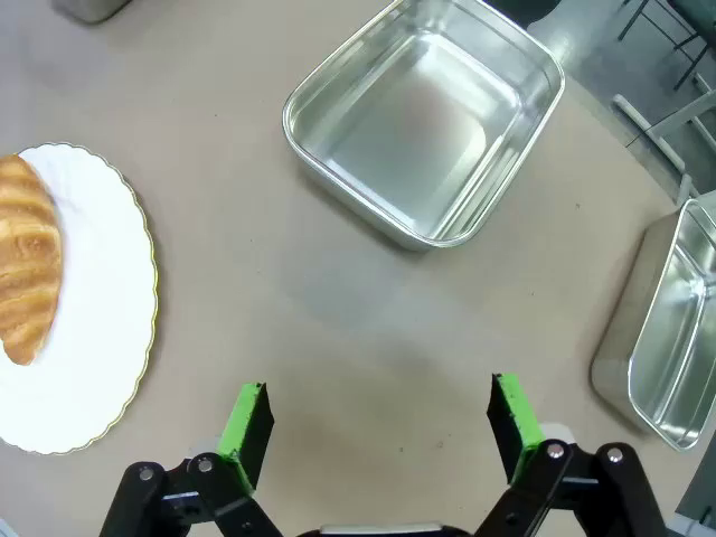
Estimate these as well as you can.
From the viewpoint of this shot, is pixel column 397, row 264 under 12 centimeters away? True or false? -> false
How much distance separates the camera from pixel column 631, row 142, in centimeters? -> 136.4 centimeters
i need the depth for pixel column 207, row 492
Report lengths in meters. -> 0.082 meters
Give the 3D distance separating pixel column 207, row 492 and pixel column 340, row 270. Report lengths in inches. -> 7.2 inches
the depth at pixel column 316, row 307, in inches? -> 9.8 inches
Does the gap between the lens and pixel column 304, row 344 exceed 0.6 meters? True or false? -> false
